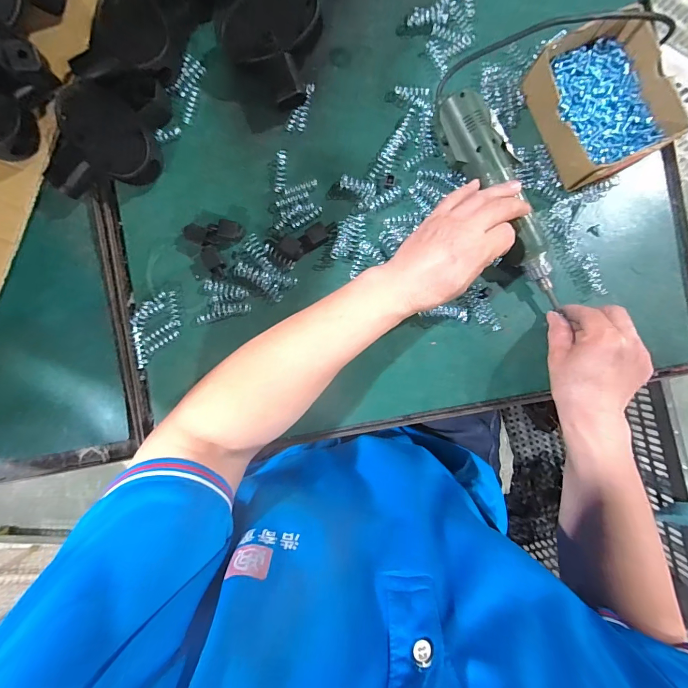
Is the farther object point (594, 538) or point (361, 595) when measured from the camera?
point (594, 538)

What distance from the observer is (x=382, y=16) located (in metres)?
0.392

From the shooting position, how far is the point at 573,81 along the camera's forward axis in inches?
14.48

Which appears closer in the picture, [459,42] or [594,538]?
[594,538]

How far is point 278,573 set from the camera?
0.723 feet

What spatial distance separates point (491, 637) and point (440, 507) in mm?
116

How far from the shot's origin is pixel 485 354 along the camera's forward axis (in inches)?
15.35

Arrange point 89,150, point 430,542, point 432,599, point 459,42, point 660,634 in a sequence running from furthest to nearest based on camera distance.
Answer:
1. point 459,42
2. point 89,150
3. point 660,634
4. point 430,542
5. point 432,599

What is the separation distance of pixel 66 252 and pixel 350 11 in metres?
0.413

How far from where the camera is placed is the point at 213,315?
0.392 meters

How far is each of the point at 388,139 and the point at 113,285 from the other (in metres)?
0.341

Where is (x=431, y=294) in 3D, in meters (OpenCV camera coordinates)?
(0.079, -0.046, 0.321)

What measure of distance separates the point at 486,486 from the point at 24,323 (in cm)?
58.0

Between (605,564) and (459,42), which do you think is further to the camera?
(459,42)

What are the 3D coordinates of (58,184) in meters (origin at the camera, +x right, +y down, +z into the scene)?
(-0.287, -0.161, 0.358)

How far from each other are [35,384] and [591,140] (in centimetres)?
65.3

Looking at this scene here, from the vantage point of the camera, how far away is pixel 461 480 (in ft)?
1.498

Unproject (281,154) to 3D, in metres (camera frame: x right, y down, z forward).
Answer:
(-0.068, -0.207, 0.383)

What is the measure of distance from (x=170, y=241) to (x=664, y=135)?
0.531 m

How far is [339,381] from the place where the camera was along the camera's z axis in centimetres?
39.1

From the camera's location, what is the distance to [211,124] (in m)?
0.392

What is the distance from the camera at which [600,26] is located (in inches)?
13.74

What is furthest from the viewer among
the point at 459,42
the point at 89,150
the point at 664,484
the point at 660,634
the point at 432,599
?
the point at 664,484
